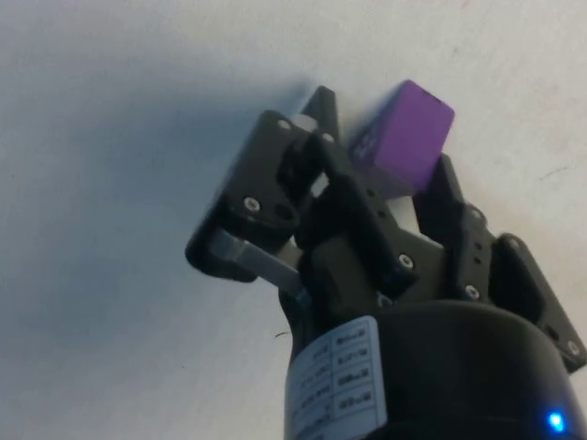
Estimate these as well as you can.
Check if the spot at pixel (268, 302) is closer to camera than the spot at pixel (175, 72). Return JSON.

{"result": false}

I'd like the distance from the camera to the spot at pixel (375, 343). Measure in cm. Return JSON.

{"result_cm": 12}

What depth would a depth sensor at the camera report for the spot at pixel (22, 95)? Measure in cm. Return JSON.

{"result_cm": 25}

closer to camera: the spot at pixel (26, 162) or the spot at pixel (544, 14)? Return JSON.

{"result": "spot at pixel (544, 14)"}

